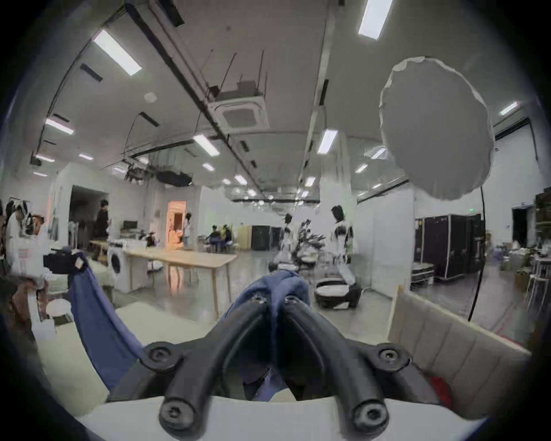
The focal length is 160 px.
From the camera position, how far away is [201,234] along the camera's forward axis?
6.64 metres

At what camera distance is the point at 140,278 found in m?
2.07

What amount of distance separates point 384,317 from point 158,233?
8649 mm

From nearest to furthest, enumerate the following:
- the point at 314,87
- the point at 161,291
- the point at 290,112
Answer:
1. the point at 161,291
2. the point at 314,87
3. the point at 290,112

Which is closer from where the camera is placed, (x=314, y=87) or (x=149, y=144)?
(x=314, y=87)

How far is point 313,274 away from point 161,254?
3500mm

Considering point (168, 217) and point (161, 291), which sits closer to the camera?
point (161, 291)

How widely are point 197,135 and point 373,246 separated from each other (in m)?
4.75

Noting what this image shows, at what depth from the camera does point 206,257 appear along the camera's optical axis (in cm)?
211.0

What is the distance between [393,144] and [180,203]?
800.2 centimetres

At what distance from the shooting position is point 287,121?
529.1 centimetres

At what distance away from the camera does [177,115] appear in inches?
177.12

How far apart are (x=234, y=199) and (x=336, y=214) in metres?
6.81

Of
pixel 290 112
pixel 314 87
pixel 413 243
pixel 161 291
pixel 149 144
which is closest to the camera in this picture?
pixel 413 243

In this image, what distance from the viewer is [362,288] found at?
8.989 ft

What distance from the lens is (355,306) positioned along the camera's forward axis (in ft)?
6.57

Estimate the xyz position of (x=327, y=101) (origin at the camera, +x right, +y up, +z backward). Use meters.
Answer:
(1.632, 3.761, -4.082)

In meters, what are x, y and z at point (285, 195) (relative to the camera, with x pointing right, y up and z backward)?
(0.527, 1.362, -8.696)

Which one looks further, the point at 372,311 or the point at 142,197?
the point at 142,197

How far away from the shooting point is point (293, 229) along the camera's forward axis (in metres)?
3.75

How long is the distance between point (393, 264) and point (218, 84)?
6.00m

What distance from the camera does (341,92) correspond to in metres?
3.59

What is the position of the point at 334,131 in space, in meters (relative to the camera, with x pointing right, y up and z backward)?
(1.350, 2.044, -3.244)
